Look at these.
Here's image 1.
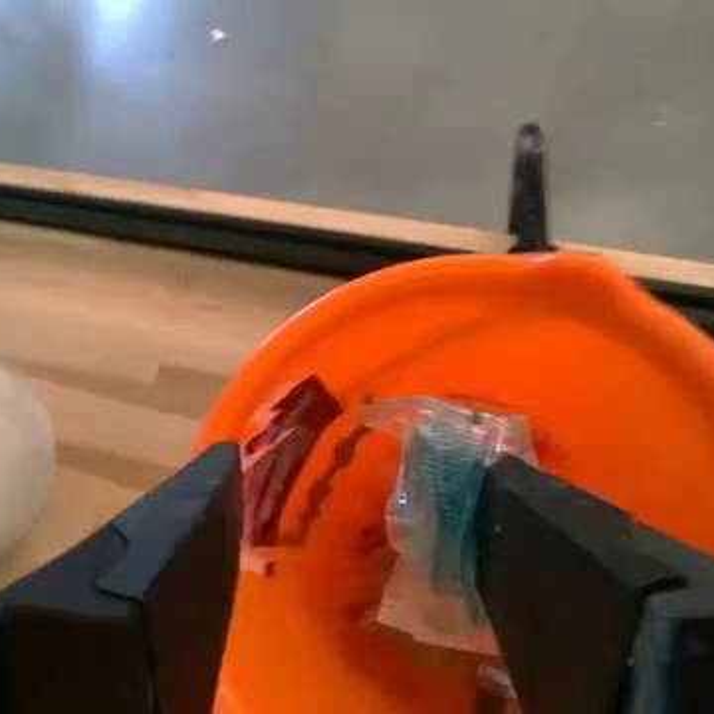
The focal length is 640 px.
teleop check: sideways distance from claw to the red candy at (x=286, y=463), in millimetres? Approximately 14mm left.
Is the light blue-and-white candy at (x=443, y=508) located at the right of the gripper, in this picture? yes
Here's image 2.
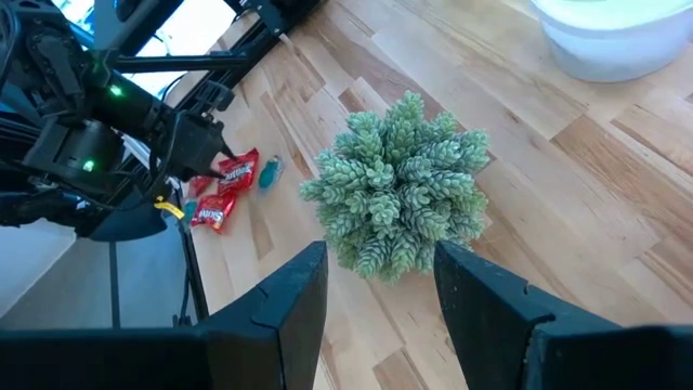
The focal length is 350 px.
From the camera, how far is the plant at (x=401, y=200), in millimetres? It's roughly 252mm from the lens.
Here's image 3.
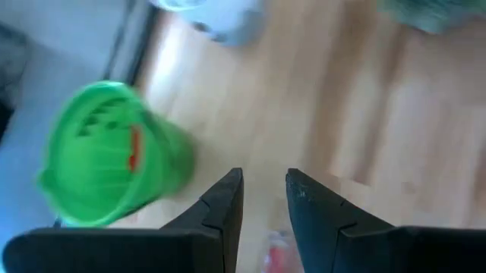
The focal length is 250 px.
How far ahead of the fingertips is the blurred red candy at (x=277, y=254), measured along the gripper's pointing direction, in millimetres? Estimated 139mm.
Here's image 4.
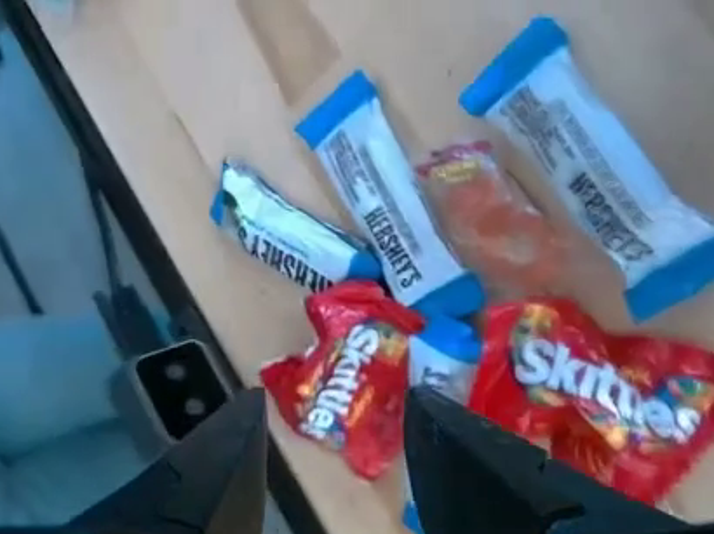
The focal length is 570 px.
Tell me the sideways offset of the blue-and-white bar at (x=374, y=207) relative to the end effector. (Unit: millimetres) 21mm right to line up with the blue-and-white bar at (x=374, y=207).
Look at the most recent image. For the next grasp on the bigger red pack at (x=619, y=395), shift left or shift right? My answer: right.
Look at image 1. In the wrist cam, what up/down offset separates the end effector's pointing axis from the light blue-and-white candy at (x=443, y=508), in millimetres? It's 8mm down.
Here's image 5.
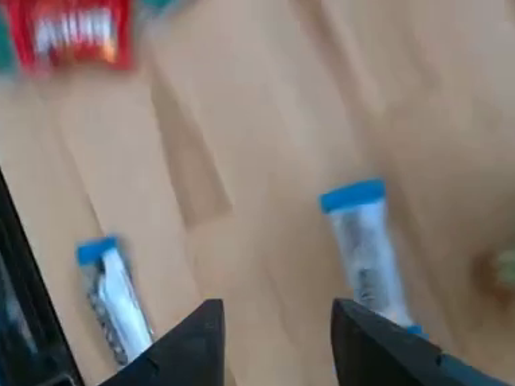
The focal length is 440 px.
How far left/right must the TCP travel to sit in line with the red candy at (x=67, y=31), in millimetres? It's 115mm left.
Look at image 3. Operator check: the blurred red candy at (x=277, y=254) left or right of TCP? The answer is right.
